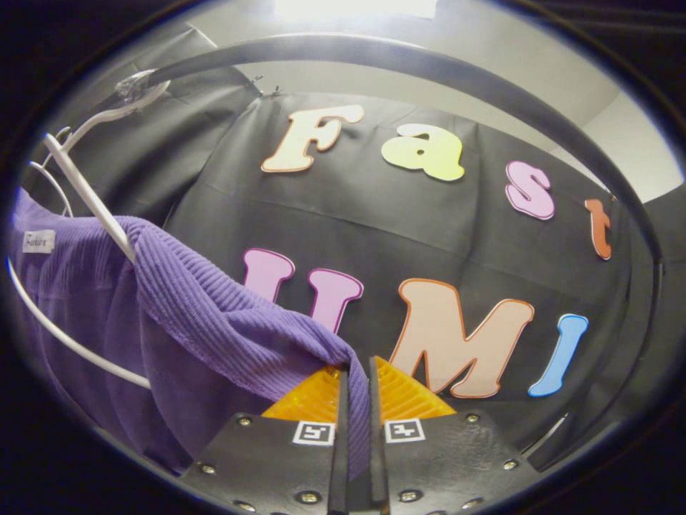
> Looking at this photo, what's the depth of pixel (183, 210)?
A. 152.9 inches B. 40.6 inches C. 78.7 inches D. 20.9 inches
D
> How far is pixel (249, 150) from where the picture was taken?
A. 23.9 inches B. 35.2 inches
A
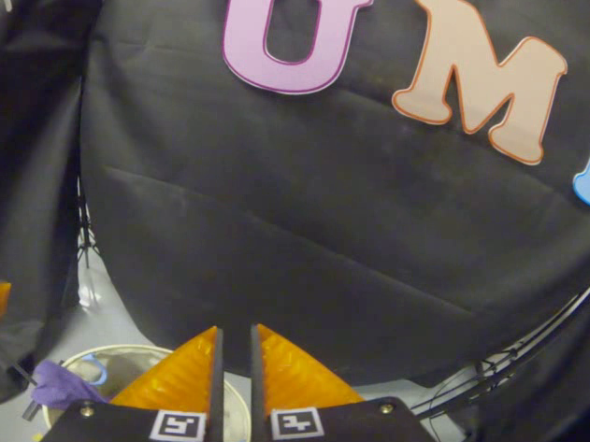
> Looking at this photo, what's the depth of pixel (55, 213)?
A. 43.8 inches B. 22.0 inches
B
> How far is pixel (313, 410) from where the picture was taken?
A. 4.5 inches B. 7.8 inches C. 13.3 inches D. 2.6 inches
D
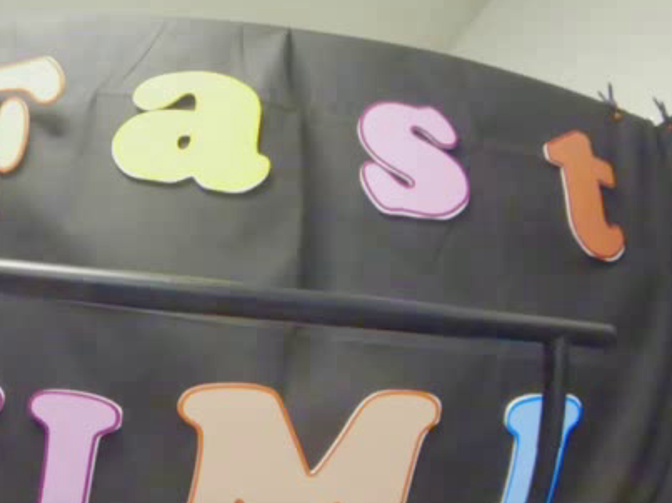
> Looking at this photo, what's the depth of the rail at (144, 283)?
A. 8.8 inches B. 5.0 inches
A
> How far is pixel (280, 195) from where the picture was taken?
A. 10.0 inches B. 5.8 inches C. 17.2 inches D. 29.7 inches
D
